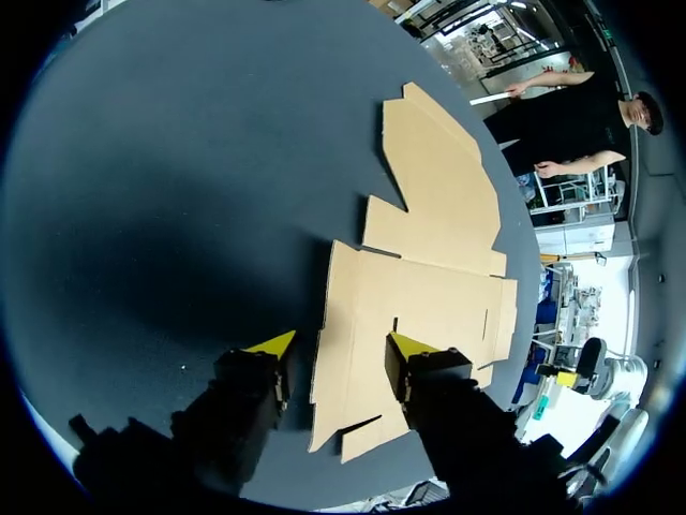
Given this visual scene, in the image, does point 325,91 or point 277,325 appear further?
point 325,91

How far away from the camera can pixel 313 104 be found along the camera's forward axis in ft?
0.464

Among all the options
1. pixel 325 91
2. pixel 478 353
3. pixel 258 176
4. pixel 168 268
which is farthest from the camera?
pixel 478 353

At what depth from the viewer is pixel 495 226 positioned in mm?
299

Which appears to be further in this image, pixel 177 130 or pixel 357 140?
pixel 357 140

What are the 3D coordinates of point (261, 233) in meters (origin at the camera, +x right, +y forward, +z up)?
(-0.046, 0.118, 0.010)

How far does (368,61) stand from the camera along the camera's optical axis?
0.180 meters

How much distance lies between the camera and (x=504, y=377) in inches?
13.70

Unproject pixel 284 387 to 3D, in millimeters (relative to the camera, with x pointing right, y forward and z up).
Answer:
(-26, 81, -57)

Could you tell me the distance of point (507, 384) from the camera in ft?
1.231

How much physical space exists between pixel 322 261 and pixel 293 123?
0.309 ft

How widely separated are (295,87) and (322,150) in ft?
0.193

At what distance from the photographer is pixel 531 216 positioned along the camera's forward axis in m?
2.650

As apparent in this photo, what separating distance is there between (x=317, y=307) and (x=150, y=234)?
10.6 cm

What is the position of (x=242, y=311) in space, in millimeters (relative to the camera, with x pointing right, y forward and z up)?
(-55, 109, -32)

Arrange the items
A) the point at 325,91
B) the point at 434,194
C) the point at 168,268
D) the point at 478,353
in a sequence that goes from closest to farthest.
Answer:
the point at 168,268 < the point at 325,91 < the point at 434,194 < the point at 478,353

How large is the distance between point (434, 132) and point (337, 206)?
0.171m

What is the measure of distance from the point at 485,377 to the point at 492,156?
398mm

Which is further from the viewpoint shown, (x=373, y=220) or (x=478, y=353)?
(x=478, y=353)

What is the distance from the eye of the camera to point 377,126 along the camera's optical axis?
17.4cm

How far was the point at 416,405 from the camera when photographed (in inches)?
2.65

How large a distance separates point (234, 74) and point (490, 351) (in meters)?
0.446

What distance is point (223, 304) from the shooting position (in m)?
0.104
